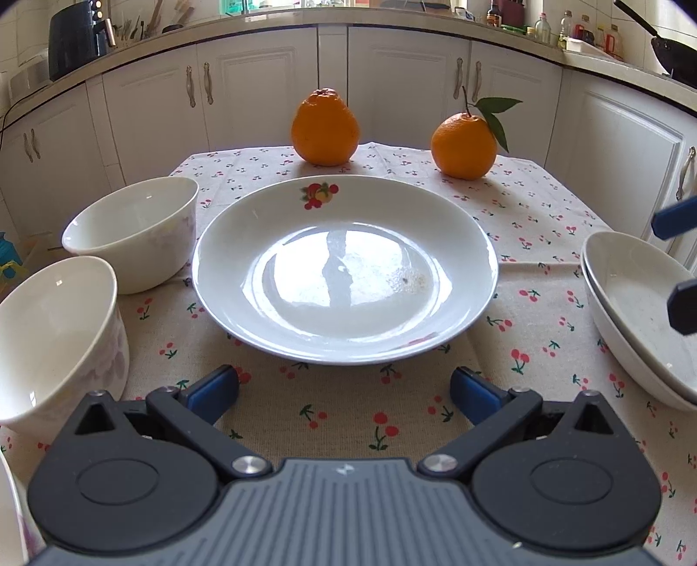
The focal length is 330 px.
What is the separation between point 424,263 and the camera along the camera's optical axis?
8.60 inches

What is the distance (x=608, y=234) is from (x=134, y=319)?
358 millimetres

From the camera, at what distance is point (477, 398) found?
4.32 inches

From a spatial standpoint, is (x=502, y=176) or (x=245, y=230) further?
(x=502, y=176)

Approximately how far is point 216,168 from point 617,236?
444mm

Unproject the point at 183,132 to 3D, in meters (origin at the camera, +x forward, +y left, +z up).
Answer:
(0.886, 0.536, 0.532)

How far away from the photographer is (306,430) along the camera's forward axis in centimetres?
13.5

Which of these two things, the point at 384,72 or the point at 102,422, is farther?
the point at 384,72

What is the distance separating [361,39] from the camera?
0.737m

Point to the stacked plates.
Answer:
[632, 313]

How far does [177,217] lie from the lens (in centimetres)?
17.5

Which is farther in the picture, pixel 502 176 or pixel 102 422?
pixel 502 176

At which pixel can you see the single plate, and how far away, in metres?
[344,270], 0.217 metres

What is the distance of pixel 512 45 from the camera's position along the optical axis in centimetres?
68.8

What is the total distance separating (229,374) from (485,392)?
101mm

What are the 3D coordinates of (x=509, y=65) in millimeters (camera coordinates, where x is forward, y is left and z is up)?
(764, -536, 742)

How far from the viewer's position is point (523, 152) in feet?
3.220

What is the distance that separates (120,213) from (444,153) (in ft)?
1.105

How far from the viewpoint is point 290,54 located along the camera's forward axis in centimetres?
75.8
